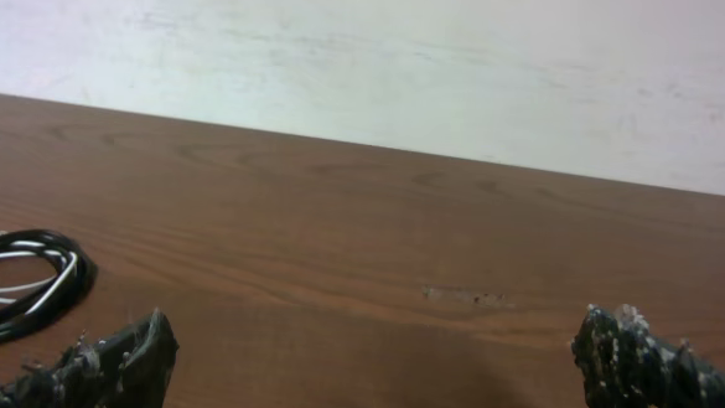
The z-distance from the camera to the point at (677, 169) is 57.1 centimeters.
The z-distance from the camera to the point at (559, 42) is 51.5 centimeters.
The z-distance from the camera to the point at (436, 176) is 55.1 centimeters.
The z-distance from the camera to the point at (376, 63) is 56.4 centimeters.
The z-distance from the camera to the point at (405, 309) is 33.6 centimeters.
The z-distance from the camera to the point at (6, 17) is 61.7 centimeters.
